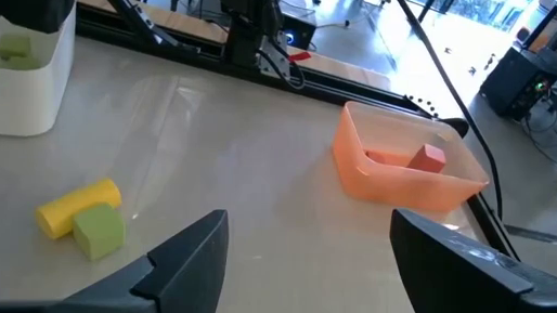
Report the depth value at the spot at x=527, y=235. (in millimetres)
around 1907 millimetres
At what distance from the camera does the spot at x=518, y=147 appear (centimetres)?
around 272.3 centimetres
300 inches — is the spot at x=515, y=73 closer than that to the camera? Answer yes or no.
yes
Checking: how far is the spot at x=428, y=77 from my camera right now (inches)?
around 122.4 inches
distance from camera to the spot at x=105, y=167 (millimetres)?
around 360 millimetres
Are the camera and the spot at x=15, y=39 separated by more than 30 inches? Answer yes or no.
no
